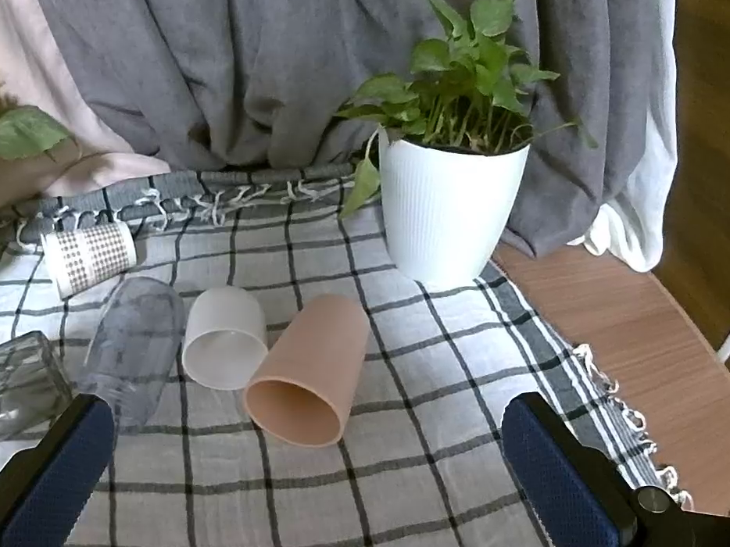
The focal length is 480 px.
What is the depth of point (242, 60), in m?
0.493
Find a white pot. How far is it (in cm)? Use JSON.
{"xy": [445, 201], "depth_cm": 39.9}
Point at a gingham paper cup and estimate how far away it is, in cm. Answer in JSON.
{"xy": [80, 258], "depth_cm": 45.3}
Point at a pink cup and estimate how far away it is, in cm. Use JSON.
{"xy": [320, 378], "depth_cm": 31.3}
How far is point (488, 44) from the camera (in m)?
0.312
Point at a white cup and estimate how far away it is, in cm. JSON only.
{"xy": [223, 343], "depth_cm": 35.9}
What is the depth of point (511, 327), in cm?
42.2
